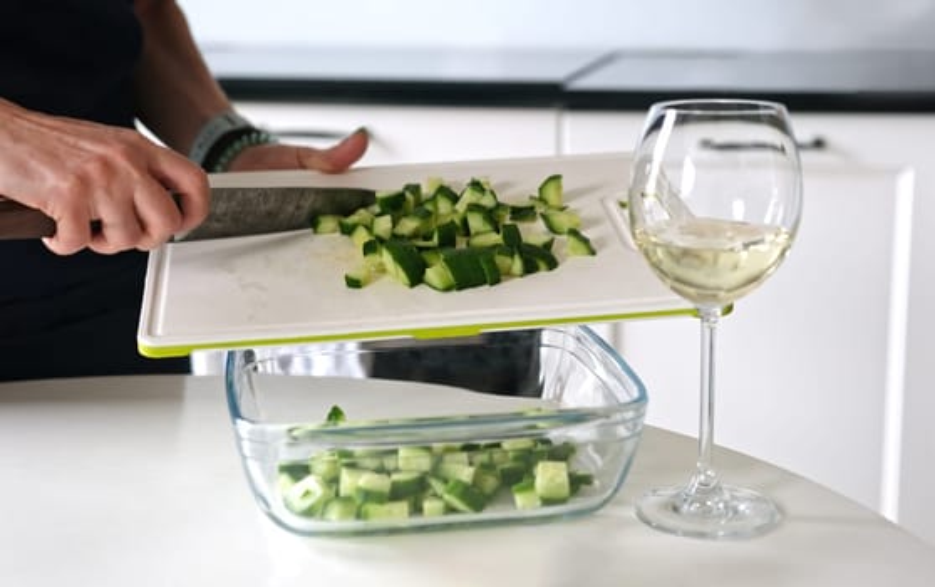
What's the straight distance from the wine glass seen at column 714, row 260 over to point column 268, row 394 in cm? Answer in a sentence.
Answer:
The vector from the wine glass seen at column 714, row 260 to point column 268, row 394 has a length of 25.1 cm.
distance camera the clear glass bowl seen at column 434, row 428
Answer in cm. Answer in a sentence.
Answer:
The distance between the lens and the clear glass bowl seen at column 434, row 428 is 108.4 cm.
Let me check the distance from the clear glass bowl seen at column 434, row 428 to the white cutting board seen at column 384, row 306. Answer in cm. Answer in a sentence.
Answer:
In the real scene, the clear glass bowl seen at column 434, row 428 and the white cutting board seen at column 384, row 306 are separated by 17.7 cm, point to point.
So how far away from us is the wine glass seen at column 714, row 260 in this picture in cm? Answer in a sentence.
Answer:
The scene depth at the wine glass seen at column 714, row 260 is 108.9 cm.
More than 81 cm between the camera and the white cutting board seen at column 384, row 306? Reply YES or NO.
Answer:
YES
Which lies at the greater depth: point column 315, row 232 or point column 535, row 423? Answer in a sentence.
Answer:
Of the two, point column 315, row 232 and point column 535, row 423, the farther is point column 315, row 232.
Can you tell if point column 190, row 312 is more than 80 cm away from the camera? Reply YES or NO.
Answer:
YES
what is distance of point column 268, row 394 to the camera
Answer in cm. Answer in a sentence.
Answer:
The picture puts point column 268, row 394 at a depth of 119.3 cm.
